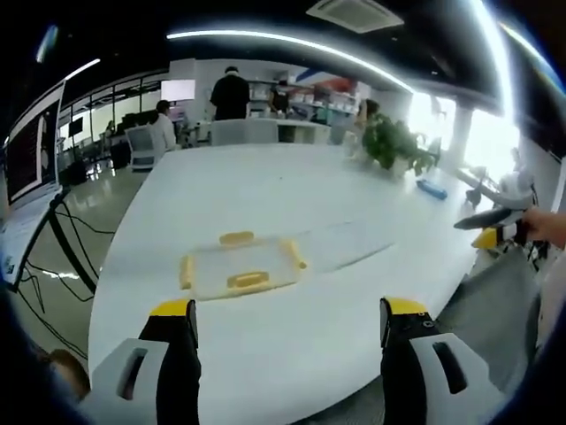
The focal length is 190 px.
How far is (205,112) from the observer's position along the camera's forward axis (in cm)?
356.4

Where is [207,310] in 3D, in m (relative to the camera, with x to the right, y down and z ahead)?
(-0.113, 0.135, 0.217)

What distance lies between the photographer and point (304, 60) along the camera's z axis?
140.29 inches

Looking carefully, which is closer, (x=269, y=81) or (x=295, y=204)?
(x=295, y=204)

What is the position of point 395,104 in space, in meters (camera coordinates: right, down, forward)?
(3.191, -3.231, 4.237)

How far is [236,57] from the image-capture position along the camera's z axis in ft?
10.940

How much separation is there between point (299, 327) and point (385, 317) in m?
0.166

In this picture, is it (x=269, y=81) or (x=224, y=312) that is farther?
(x=269, y=81)

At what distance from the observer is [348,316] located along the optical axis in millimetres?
230

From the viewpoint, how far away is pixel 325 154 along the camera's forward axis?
1019 mm

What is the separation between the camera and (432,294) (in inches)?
9.93

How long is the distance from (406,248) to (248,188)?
1.506 ft

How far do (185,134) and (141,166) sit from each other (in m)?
1.813

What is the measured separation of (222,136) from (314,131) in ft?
8.075

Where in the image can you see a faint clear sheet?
(347, 244)

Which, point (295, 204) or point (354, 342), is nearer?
point (354, 342)

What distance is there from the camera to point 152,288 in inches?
8.78

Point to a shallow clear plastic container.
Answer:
[237,266]

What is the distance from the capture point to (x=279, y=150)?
1.010 metres

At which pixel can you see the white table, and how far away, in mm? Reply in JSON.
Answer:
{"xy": [265, 190], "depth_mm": 541}
